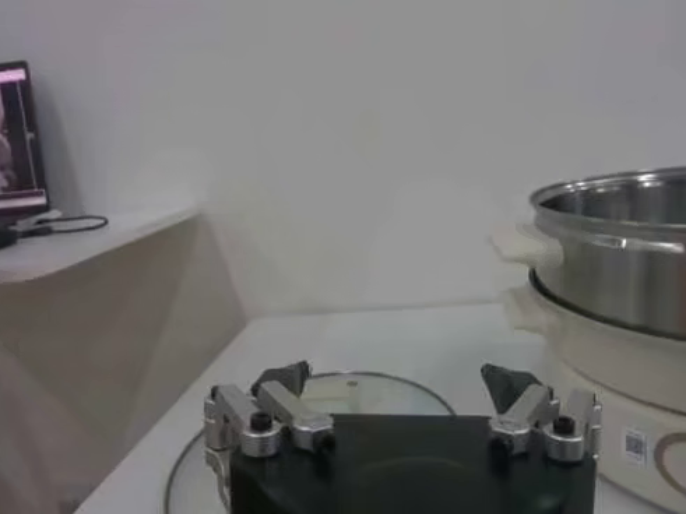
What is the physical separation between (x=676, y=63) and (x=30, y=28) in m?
0.99

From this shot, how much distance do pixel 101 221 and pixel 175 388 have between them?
376mm

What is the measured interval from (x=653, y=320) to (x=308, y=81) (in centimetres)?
59.0

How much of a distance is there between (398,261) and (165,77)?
0.48 m

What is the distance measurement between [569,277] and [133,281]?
2.501 feet

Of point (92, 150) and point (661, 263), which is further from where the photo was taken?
point (92, 150)

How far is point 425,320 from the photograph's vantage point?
2.326ft

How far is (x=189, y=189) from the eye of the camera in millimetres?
799

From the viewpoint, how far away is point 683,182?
1.489ft

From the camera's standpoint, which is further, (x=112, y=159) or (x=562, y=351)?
(x=112, y=159)

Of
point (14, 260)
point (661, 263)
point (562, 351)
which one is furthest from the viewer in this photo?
point (14, 260)

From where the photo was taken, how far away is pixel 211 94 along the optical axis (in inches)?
29.52

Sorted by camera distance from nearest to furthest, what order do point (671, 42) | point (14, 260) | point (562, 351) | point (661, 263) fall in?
point (661, 263), point (562, 351), point (14, 260), point (671, 42)

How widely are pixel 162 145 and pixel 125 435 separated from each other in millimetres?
586

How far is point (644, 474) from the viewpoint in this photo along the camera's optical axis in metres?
0.32

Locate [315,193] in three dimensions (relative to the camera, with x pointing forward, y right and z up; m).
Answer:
(0.756, -0.044, 0.103)

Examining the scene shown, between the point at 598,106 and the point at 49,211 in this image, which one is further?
the point at 49,211

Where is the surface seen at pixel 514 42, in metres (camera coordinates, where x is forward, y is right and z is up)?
(0.633, 0.245, 0.305)

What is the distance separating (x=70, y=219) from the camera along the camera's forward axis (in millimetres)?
727

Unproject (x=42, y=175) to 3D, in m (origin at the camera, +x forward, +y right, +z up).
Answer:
(0.796, -0.492, 0.134)

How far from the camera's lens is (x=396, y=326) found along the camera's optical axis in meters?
0.70

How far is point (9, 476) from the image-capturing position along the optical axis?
103.6cm

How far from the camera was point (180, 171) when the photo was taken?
0.79m
